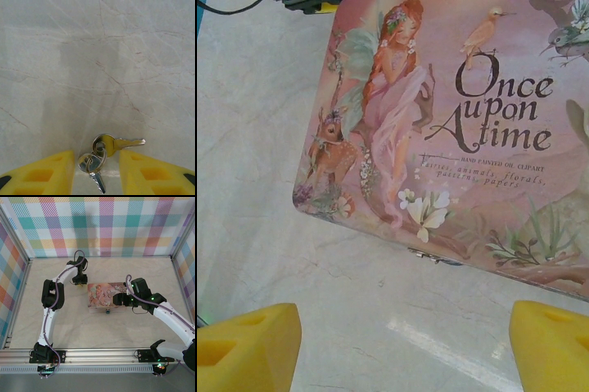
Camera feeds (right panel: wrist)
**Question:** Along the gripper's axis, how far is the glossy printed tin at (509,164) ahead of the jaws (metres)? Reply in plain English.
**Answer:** The glossy printed tin at (509,164) lies ahead of the gripper tips, along the gripper axis, by 0.096 metres.

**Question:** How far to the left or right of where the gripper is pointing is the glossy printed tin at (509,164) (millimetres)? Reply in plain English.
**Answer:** Measured sideways from the fingers, the position of the glossy printed tin at (509,164) is 58 millimetres to the right.

